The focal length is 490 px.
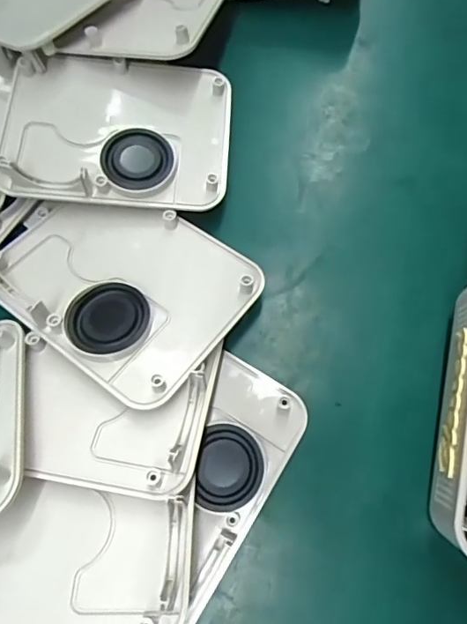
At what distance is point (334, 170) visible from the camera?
0.990 ft

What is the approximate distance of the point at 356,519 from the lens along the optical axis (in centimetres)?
23.8

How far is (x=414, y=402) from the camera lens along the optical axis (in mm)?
252

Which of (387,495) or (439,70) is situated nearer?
(387,495)

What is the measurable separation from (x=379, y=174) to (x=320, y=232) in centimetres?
5.5

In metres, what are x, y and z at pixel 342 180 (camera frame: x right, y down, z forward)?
(0.067, -0.081, 0.299)

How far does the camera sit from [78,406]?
0.782 ft

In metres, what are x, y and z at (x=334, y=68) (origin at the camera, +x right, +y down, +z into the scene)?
(0.069, -0.166, 0.328)

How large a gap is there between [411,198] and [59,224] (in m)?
0.206

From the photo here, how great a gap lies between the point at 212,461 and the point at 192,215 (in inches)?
5.20

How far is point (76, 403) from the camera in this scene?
0.239 m

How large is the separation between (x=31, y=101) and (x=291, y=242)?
17.4cm

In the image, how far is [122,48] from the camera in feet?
0.940

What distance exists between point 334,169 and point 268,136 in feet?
0.153

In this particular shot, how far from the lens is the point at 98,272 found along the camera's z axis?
0.272 meters

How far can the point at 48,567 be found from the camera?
0.216m

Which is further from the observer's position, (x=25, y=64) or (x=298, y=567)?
(x=25, y=64)

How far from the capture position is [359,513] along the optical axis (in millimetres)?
238

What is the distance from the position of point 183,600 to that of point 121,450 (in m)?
0.067

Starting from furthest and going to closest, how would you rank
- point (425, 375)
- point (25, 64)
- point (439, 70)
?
1. point (439, 70)
2. point (25, 64)
3. point (425, 375)

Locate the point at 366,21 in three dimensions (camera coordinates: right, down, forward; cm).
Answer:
(9.4, -20.4, 33.6)

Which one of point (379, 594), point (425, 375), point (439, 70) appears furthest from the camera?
point (439, 70)

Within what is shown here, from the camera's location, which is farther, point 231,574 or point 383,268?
point 383,268
